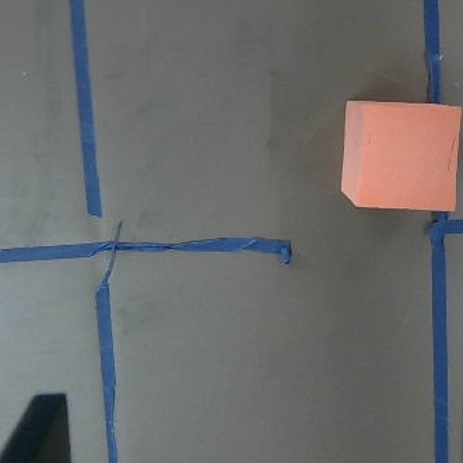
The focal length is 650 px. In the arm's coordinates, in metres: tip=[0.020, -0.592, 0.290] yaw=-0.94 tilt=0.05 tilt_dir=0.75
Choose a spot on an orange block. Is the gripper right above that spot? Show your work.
Orange block: at (399, 165)
Spot straight below the gripper: (237, 229)
Error right in the picture ≈ 0.095 m
Error up in the picture ≈ 0.046 m
Picture right, in the arm's axes = (cos(yaw), sin(yaw)) = (cos(-0.94), sin(-0.94)) = (0.590, -0.808)
Picture up, in the arm's axes = (-sin(yaw), cos(yaw)) = (0.808, 0.590)
Move = error right × picture right + error up × picture up = 0.095 × (0.590, -0.808) + 0.046 × (0.808, 0.590) = (0.093, -0.050) m
New position = tip + move = (0.020, -0.592) + (0.093, -0.050) = (0.113, -0.642) m
Distance to move = √(0.093² + (-0.050)²) = 0.106 m
Lined up (within 0.02 m)? 0.106 ≥ 0.02, so no
